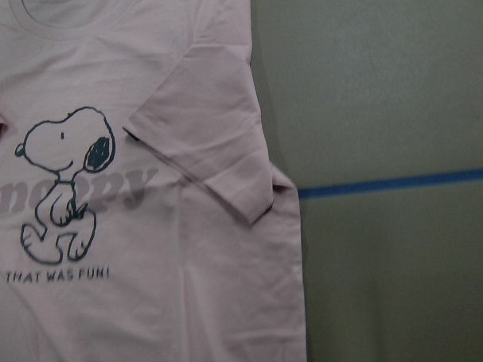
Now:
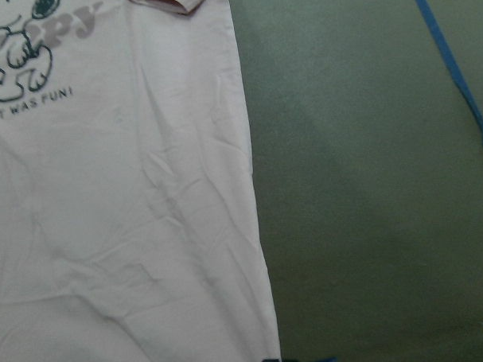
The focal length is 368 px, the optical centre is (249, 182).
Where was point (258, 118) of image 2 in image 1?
out of view
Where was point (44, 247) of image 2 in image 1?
out of view
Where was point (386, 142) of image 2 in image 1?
out of view
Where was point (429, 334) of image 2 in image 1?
out of view
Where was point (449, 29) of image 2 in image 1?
out of view
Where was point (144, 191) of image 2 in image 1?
out of view
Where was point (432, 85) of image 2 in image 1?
out of view
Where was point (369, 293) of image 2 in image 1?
out of view
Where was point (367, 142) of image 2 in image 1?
out of view
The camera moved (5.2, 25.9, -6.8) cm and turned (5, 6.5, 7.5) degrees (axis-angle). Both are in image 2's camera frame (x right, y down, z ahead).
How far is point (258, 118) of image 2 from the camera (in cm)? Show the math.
Match in image 1: out of view, so can't triangulate
Estimated depth ~ 35.6 cm
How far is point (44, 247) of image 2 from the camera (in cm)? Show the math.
Match in image 1: out of view, so can't triangulate
Estimated depth ~ 33.8 cm
